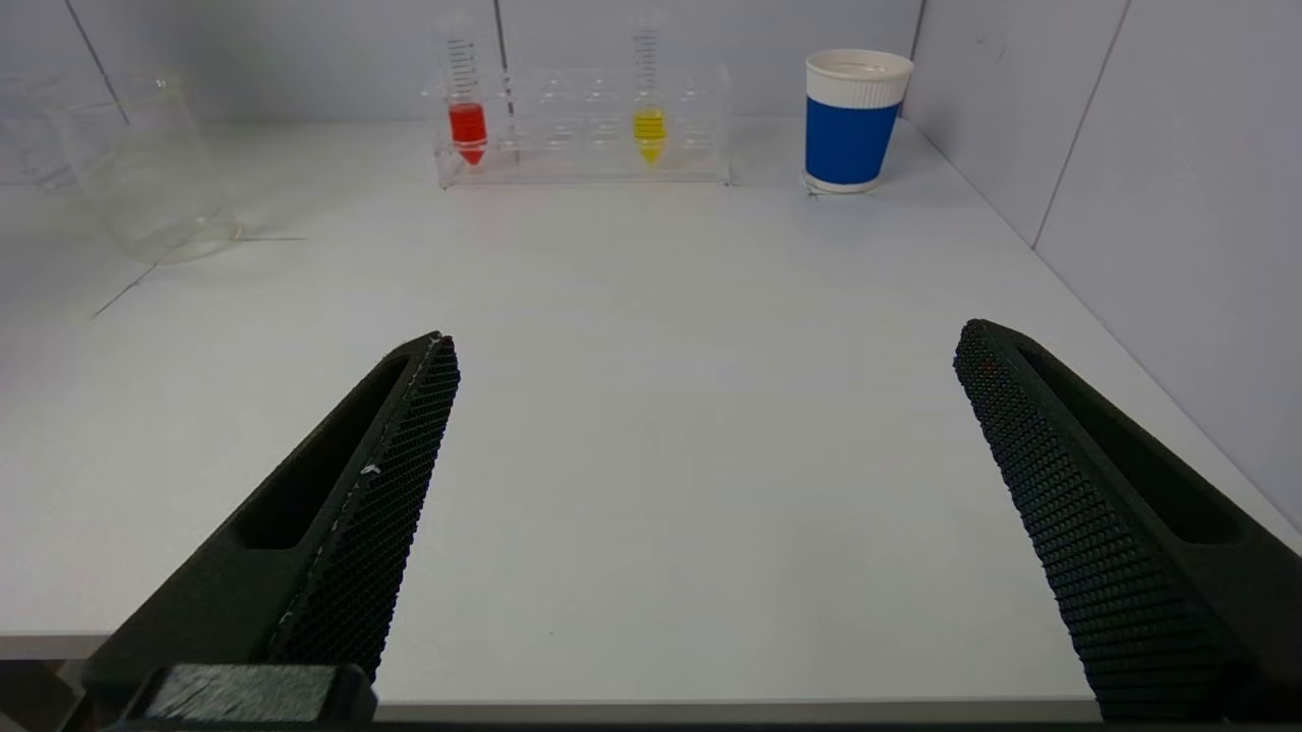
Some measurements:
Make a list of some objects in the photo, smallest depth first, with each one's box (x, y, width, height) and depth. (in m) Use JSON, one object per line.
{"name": "clear plastic beaker", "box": [47, 74, 194, 189], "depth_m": 0.392}
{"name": "blue paper cup", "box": [805, 50, 108, 143], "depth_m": 0.463}
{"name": "test tube", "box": [437, 12, 50, 154], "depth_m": 0.511}
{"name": "test tube", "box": [633, 8, 34, 160], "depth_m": 0.527}
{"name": "clear test tube rack", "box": [423, 66, 308, 123], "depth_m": 0.539}

